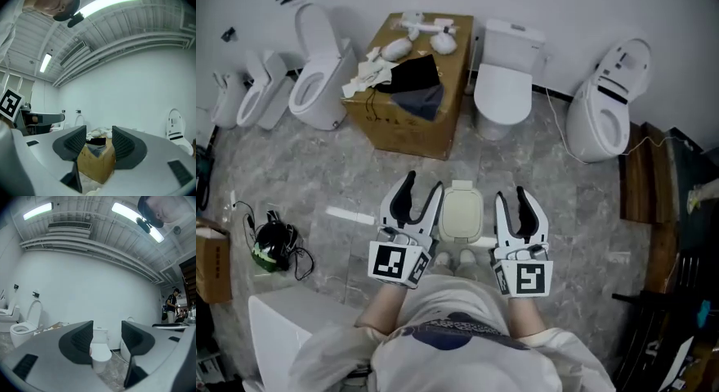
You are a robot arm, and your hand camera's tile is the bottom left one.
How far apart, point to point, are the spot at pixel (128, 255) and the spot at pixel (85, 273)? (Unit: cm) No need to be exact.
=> 123 cm
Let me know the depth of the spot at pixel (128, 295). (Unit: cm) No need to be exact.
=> 148 cm
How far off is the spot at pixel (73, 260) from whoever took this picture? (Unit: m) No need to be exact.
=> 1.45 m
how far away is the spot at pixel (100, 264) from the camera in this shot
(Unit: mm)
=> 1553 mm
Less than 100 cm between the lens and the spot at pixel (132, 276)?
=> no
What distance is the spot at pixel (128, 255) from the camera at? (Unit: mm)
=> 1220 mm
